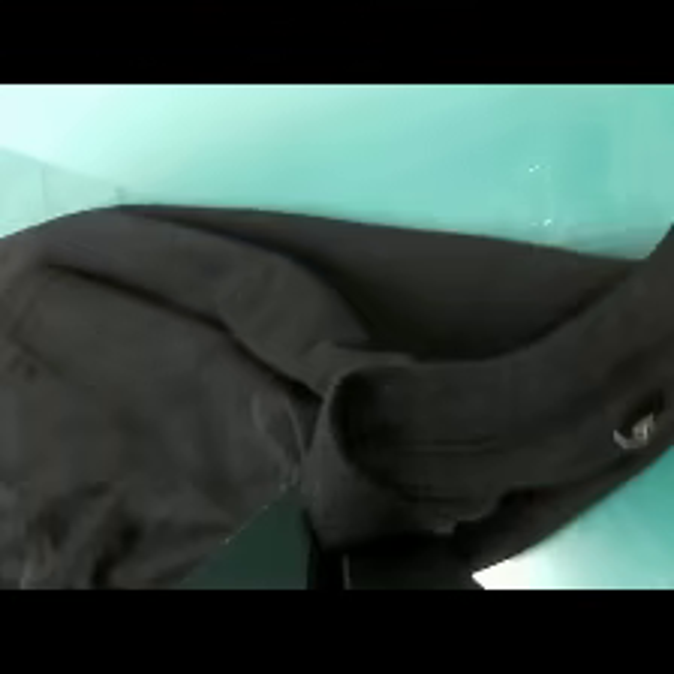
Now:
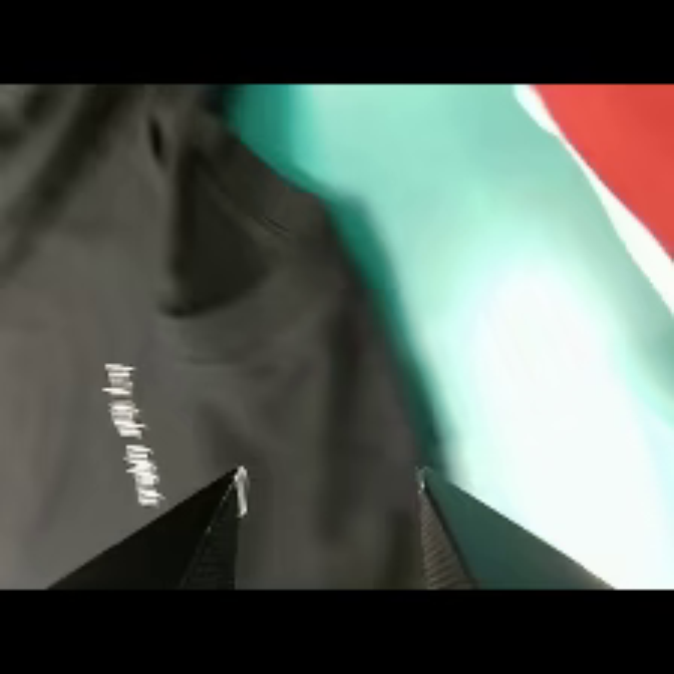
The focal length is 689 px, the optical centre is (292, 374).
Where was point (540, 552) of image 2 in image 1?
on the gripper
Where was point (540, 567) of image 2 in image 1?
on the gripper
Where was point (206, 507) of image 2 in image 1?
on the gripper
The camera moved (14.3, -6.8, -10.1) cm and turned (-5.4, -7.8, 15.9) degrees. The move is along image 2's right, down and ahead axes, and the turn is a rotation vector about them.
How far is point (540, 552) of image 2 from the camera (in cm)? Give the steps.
In image 1: it moves with the camera, so can't triangulate
Depth by eye ≈ 11.8 cm
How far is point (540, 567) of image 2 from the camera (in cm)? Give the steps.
In image 1: it moves with the camera, so can't triangulate
Depth by eye ≈ 11.2 cm
